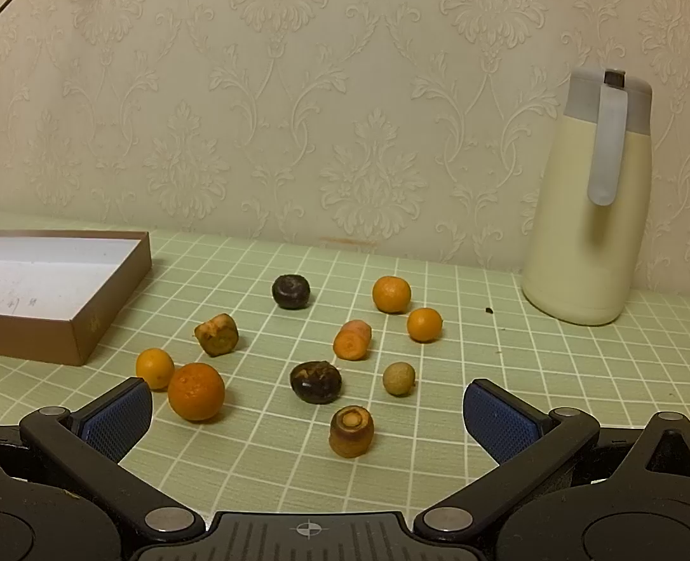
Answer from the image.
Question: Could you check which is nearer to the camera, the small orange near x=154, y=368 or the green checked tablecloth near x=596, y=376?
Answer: Should be the small orange.

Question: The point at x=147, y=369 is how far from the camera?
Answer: Looks like 34.8 centimeters.

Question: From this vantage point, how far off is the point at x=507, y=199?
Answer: That's 59.3 centimeters.

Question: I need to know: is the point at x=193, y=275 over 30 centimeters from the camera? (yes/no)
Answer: yes

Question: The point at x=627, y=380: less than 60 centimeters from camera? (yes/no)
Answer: yes

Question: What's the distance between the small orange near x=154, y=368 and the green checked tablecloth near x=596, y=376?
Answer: It comes to 39.9 centimeters.

